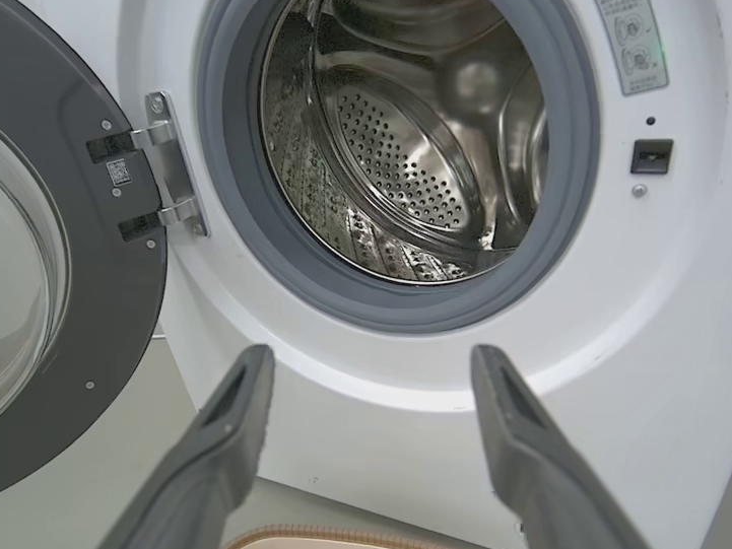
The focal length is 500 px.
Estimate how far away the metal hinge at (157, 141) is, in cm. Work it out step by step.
Actual size: about 11.9 cm
Edges: (145, 96), (179, 221)
Apparent size = sqrt((179 - 145)^2 + (221 - 96)^2) = 130 px
Depth = focal length * actual size / apparent size = 500 * 11.9 / 130 = 45.8 cm
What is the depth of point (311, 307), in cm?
53.4
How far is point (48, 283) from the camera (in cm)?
43.8
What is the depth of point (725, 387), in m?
0.371
